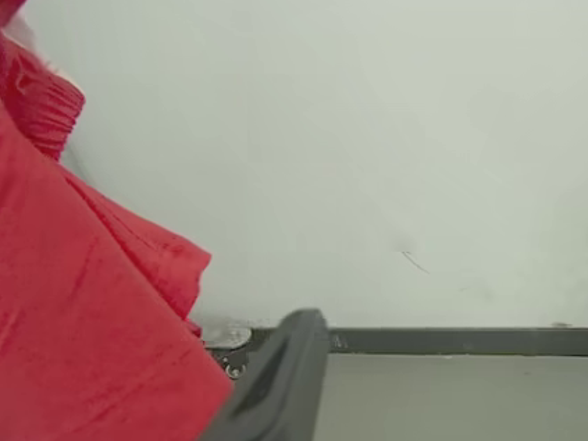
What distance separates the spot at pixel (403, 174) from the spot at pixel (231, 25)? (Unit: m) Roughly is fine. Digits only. 0.27
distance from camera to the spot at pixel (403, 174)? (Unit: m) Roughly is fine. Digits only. 0.85
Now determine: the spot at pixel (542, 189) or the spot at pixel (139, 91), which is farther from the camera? spot at pixel (139, 91)
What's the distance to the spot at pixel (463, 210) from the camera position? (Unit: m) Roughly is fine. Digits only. 0.84
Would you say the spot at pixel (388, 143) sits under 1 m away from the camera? yes
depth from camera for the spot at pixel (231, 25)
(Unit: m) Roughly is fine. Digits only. 0.87
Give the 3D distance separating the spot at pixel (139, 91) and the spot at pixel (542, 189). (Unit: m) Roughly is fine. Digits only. 0.55
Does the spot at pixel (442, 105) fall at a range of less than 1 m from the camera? yes
